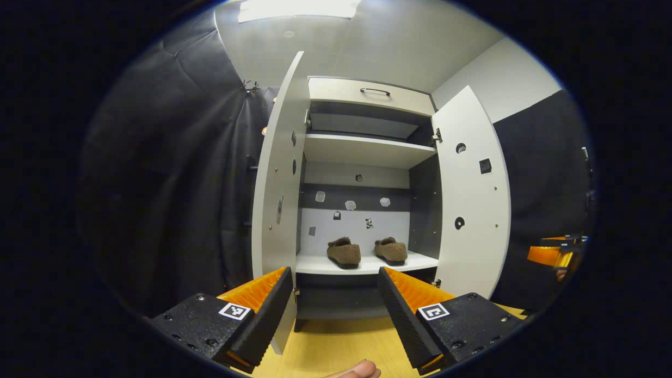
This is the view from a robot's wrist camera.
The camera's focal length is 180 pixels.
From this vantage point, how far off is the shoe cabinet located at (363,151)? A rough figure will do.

roughly 64cm

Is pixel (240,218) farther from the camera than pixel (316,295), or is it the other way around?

pixel (240,218)

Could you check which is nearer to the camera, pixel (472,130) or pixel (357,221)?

pixel (472,130)

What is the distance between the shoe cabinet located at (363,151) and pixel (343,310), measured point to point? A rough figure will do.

roughly 66cm

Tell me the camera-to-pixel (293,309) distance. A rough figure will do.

roughly 37cm

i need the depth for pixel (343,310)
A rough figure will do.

roughly 46cm

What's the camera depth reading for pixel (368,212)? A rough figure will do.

roughly 76cm

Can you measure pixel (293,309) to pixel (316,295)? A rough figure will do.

roughly 22cm

